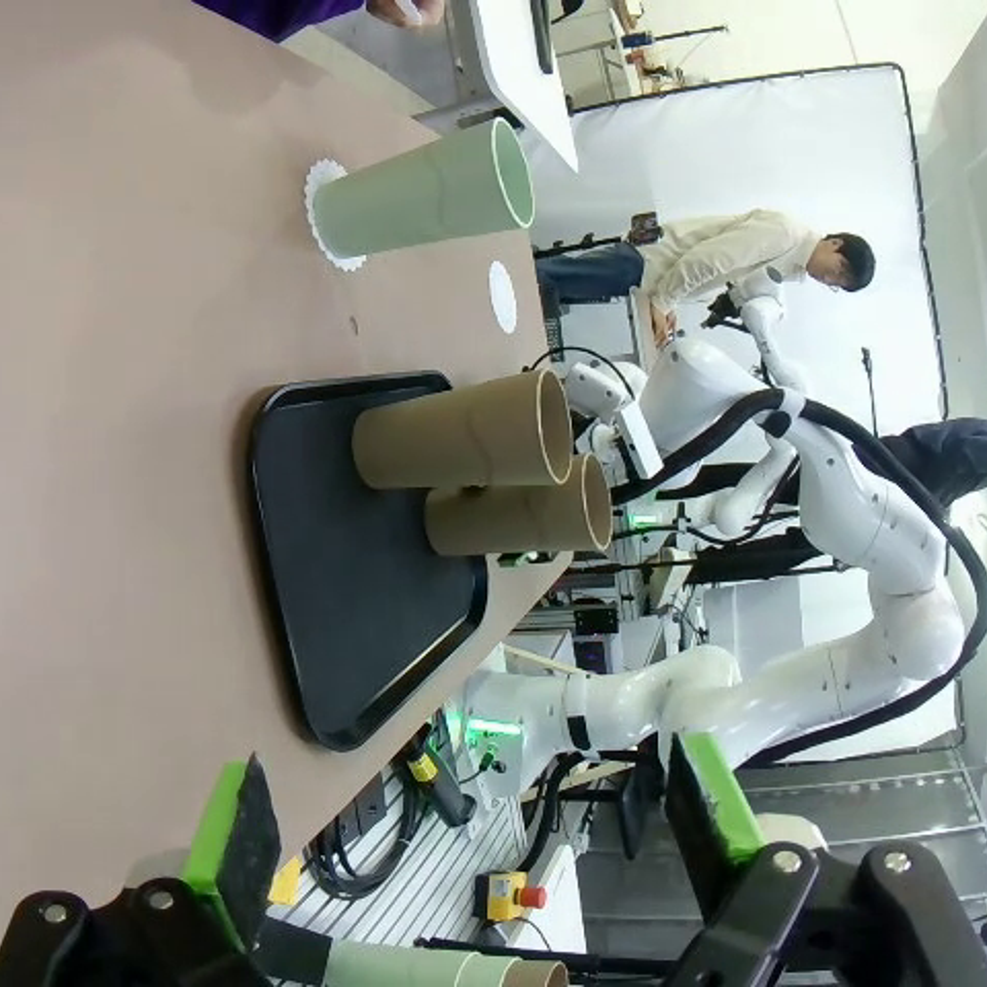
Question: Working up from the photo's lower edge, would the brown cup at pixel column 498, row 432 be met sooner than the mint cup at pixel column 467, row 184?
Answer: Yes.

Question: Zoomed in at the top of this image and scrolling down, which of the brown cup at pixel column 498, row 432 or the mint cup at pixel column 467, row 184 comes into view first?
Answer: The mint cup.

